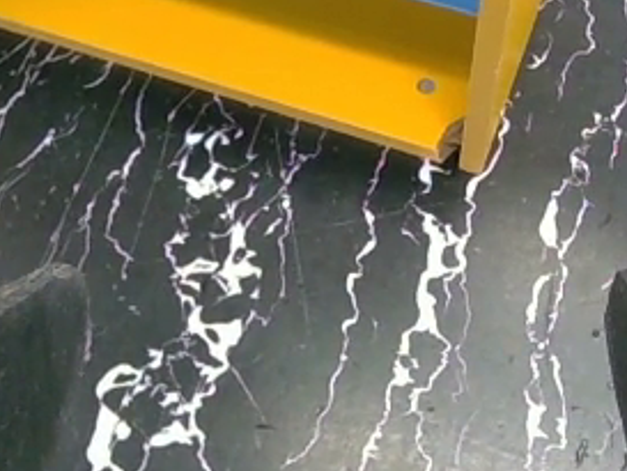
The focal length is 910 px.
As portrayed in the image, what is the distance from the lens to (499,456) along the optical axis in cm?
41.1

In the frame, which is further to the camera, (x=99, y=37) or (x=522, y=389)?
(x=99, y=37)

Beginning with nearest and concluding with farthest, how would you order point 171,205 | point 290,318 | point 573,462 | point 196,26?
point 573,462 < point 290,318 < point 171,205 < point 196,26

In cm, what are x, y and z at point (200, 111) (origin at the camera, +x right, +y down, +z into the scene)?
(-6.1, -6.8, 49.8)

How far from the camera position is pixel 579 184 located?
0.461 m

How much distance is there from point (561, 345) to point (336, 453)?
0.118m

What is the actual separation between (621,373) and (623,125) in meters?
0.362

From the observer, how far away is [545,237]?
0.451 m

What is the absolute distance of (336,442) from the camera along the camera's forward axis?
0.420 meters

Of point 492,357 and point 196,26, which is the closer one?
point 492,357

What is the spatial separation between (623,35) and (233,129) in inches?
8.90

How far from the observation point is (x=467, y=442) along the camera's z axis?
41.4 cm

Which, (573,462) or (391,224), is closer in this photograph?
(573,462)

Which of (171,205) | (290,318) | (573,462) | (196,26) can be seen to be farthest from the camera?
(196,26)

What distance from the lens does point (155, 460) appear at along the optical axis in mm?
425

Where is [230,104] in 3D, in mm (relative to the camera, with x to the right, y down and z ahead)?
(-45, -72, 498)

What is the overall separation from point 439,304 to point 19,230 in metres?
0.218

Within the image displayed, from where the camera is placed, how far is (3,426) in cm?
11.9

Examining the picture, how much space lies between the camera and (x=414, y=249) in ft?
1.492

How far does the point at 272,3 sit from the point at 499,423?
260 millimetres

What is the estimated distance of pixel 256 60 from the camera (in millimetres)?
495

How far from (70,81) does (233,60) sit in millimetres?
94

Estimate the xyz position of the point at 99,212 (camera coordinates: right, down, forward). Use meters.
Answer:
(-0.110, -0.012, 0.479)
